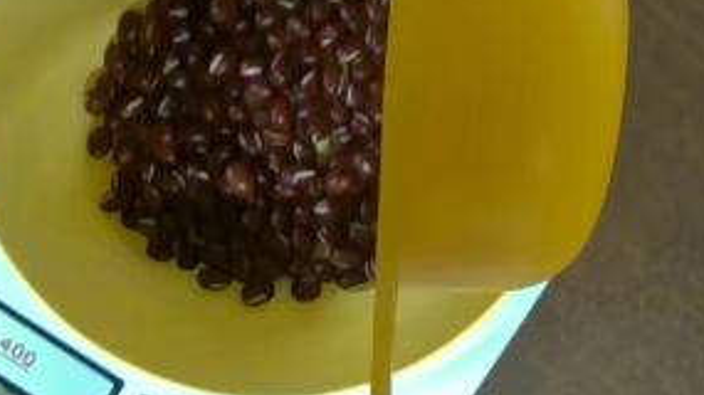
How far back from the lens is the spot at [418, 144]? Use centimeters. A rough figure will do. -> Approx. 9cm
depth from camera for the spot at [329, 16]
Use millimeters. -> Approx. 192mm
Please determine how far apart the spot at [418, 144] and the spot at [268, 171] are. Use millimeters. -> Approx. 102mm
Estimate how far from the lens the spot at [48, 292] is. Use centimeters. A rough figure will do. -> Approx. 15cm
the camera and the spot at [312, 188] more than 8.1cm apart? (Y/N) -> Y
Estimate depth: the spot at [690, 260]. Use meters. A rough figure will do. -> Approx. 0.24m
